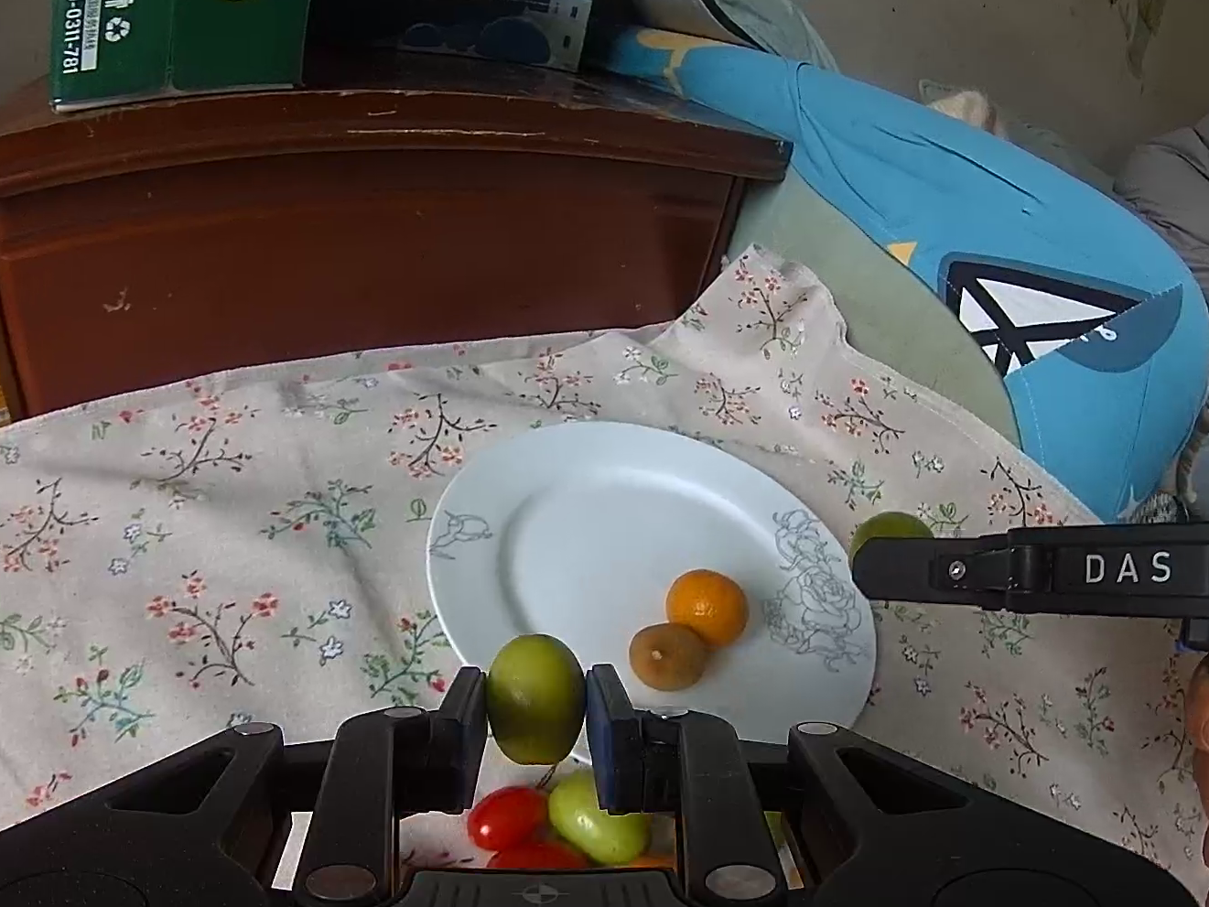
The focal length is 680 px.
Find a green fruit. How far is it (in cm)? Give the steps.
Pixel: (533, 685)
Edge pixels: (534, 634), (534, 763)
Span in the image = 763 − 634 = 129 px
True span ≈ 2.8 cm
Depth = focal length × true span / span in the image = 680 × 2.8 / 129 = 14.8 cm
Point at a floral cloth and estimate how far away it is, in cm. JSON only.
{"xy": [49, 603], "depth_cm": 22.6}
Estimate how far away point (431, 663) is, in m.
0.25
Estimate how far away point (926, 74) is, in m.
0.81
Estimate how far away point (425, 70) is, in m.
0.34
